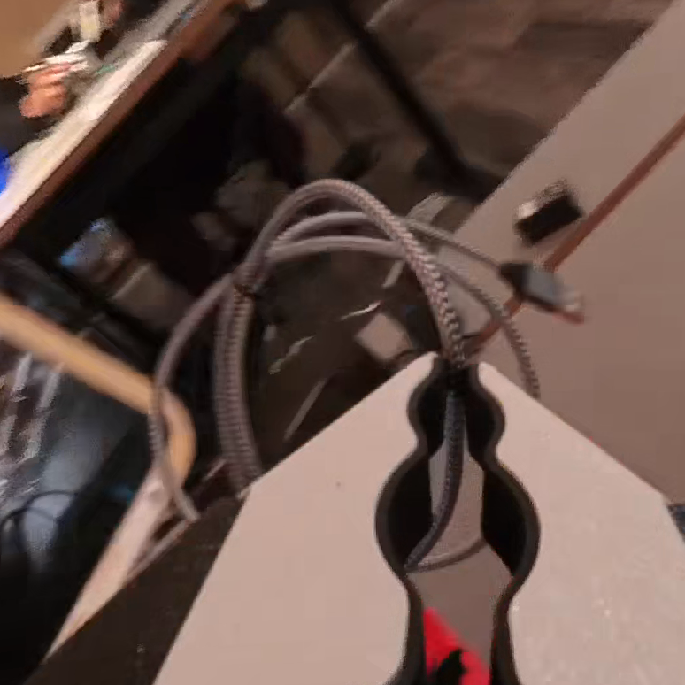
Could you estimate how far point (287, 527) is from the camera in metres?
0.091

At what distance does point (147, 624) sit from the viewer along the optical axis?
7.8 centimetres

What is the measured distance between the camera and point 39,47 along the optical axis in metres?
1.626

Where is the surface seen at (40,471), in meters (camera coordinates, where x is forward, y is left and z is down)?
(0.499, 0.192, 0.091)

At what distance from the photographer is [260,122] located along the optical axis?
2.241m

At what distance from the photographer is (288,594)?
0.262 ft

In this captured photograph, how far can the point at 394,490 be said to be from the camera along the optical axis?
96 millimetres

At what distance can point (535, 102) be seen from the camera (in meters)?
2.346

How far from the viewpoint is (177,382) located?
1.919m

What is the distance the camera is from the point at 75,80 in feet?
6.404
